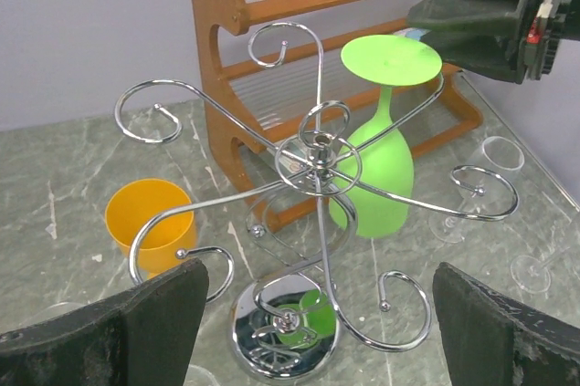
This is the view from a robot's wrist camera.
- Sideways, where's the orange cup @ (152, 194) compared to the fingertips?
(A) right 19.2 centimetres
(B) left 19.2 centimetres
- (B) left 19.2 centimetres
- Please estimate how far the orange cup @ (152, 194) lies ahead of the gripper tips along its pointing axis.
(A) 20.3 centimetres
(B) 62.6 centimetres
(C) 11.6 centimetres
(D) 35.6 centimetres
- (A) 20.3 centimetres
